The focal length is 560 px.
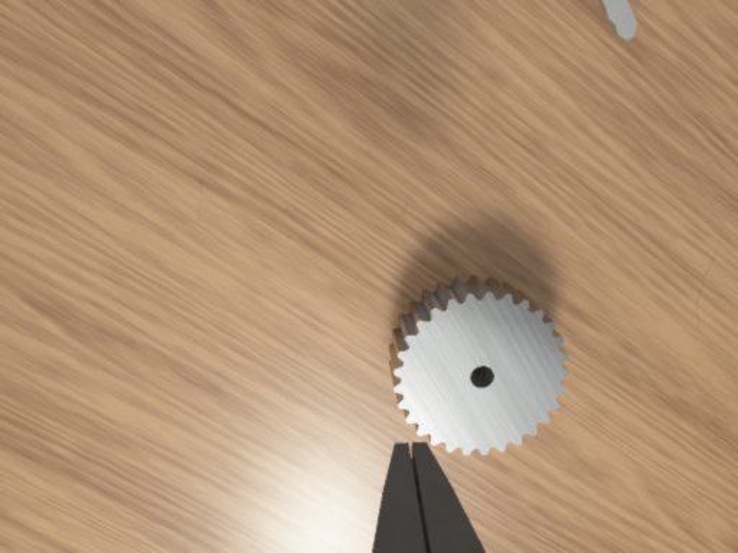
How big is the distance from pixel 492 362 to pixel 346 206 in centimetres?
6.5

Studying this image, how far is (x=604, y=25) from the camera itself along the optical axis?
0.165 m

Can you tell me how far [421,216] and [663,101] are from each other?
0.082 m

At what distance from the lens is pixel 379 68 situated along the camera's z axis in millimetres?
165

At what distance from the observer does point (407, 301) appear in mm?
184

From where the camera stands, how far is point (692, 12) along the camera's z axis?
0.166m

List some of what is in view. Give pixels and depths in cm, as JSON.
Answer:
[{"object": "gear", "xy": [467, 344], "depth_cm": 16.7}]

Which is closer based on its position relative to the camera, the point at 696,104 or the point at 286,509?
the point at 696,104

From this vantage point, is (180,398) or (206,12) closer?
(206,12)

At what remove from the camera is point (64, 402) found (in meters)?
0.187

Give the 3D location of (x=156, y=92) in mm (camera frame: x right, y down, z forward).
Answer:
(-62, -54, 164)

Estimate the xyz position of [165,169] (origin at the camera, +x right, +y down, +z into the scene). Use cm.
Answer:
(-6.2, -3.3, 17.0)

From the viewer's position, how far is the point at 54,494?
0.643 ft

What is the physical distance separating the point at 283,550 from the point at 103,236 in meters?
0.129

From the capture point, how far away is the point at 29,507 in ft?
0.646

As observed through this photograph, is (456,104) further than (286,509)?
No

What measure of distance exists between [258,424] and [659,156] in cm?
15.8

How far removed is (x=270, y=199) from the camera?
0.174 meters
